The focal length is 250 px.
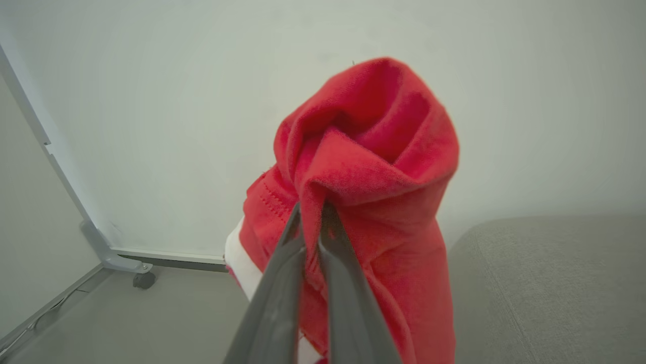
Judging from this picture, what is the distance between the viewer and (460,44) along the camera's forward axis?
0.404m

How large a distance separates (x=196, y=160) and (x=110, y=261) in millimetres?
531

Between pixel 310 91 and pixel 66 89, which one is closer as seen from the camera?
pixel 310 91

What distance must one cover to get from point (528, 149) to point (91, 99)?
106.0 centimetres

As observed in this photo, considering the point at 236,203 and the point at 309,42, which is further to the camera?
the point at 236,203

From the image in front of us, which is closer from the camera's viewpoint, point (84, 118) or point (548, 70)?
point (548, 70)

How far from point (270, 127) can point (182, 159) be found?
0.285 m

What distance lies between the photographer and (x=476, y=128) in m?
0.460

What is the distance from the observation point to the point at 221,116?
0.569m

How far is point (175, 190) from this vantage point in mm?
712

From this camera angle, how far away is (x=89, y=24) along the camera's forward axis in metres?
0.528

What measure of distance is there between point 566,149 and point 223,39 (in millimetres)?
709

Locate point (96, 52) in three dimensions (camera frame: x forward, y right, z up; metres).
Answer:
(0.558, -0.555, 0.365)

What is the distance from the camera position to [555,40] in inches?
14.54

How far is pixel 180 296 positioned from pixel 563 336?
0.896 meters

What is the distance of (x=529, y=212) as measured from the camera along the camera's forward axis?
511 mm

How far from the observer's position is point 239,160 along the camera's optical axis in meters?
0.612

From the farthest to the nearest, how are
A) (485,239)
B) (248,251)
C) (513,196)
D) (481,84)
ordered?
(513,196), (481,84), (485,239), (248,251)

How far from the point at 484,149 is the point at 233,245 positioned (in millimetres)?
521

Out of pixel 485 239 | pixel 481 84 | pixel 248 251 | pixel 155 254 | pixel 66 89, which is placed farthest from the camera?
pixel 155 254

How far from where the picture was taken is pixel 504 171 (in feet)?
1.589

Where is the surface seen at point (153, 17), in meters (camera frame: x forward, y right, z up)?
(0.493, -0.362, 0.392)

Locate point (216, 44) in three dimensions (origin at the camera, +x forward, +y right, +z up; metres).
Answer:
(0.494, -0.223, 0.327)
